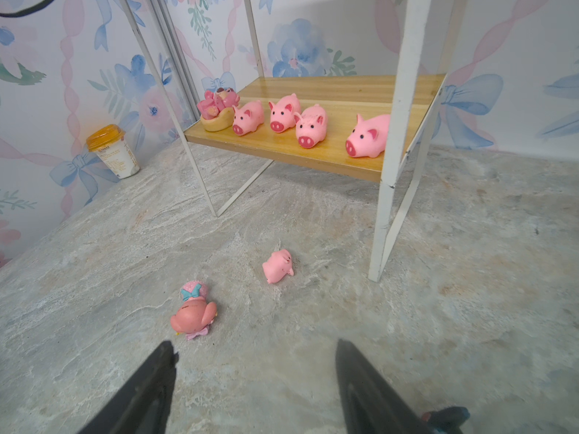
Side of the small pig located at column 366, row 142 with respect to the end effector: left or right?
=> Right.
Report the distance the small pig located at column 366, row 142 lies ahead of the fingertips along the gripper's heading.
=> 16 centimeters.
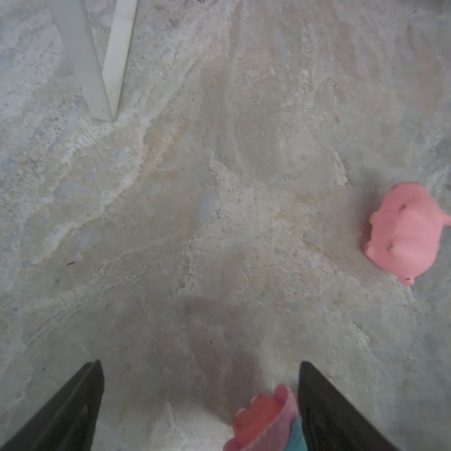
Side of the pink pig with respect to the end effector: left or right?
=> Right.
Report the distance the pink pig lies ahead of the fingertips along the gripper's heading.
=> 5 centimeters.
